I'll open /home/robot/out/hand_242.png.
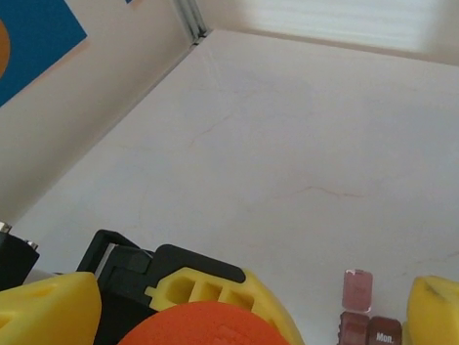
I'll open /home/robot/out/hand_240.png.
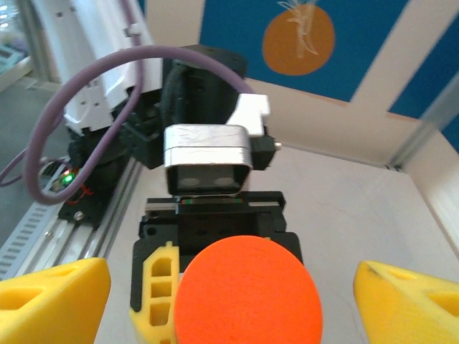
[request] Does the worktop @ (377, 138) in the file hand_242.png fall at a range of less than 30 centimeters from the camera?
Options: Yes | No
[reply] No
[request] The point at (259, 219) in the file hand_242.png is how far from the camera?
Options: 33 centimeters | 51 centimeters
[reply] 51 centimeters
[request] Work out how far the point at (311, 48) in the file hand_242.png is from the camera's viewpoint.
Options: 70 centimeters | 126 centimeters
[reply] 70 centimeters
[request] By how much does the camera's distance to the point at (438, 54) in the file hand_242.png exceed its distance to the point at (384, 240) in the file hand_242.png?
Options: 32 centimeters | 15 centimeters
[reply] 15 centimeters
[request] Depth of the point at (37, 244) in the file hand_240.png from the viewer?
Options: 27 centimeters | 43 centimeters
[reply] 43 centimeters
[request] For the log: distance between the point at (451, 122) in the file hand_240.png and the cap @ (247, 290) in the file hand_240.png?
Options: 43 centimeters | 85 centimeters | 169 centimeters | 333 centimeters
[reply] 85 centimeters
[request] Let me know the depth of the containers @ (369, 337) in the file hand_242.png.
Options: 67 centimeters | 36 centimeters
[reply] 36 centimeters
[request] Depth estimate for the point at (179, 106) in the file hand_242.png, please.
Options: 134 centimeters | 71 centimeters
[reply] 71 centimeters
